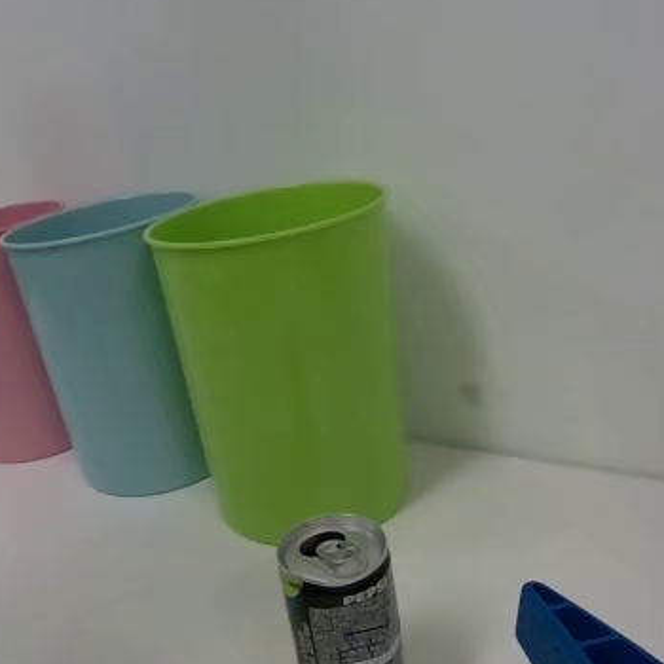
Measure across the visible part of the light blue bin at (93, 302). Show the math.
True size ≈ 25.8 cm
Edge pixels: (97, 203), (110, 492)
Size in the image = √((110 − 97)² + (492 − 203)²) = 289 px
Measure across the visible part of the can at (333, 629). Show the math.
True size ≈ 4.9 cm
Edge pixels: (294, 637), (397, 618)
Size in the image = √((397 − 294)² + (637 − 618)²) = 105 px
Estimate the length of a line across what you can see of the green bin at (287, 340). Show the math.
True size ≈ 14.1 cm
Edge pixels: (187, 381), (394, 341)
Size in the image = √((394 − 187)² + (381 − 341)²) = 211 px
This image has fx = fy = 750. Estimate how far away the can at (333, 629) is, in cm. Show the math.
Depth = focal length × true size ÷ size in the image = 750 × 4.9 ÷ 105 = 35.0 cm
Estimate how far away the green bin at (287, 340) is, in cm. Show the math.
Depth = focal length × true size ÷ size in the image = 750 × 14.1 ÷ 211 = 50.1 cm
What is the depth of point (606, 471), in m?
0.54
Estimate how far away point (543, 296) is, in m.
0.51
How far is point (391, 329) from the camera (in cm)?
49.9
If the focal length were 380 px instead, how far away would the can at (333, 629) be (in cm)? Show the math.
Depth = focal length × true size ÷ size in the image = 380 × 4.9 ÷ 105 = 17.7 cm
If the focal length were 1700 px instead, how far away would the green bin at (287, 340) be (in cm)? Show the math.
Depth = focal length × true size ÷ size in the image = 1700 × 14.1 ÷ 211 = 113.6 cm
